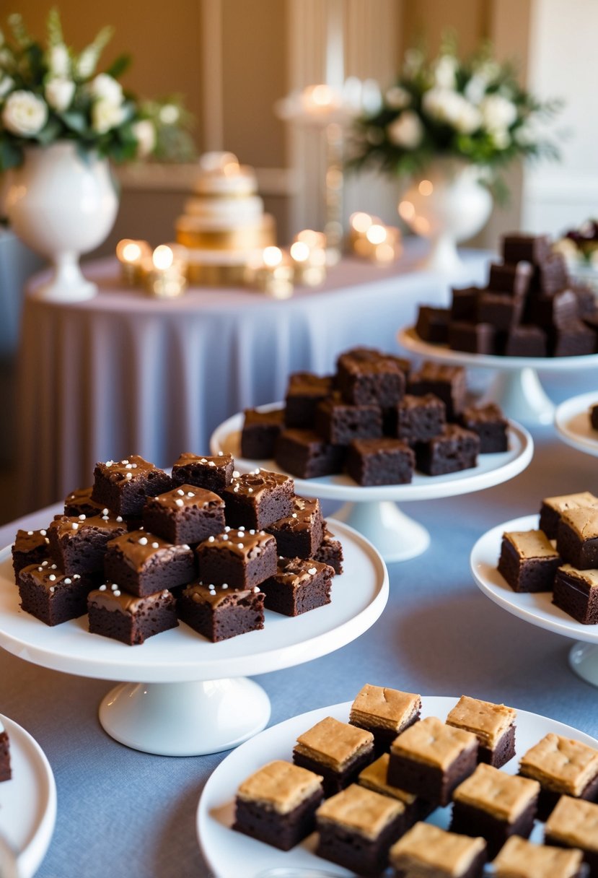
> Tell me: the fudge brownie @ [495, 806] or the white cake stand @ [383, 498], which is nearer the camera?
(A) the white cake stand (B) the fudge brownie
(B) the fudge brownie
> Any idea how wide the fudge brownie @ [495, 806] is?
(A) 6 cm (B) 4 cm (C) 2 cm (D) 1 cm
(A) 6 cm
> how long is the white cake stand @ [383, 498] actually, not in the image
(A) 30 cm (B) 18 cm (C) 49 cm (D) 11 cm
(A) 30 cm
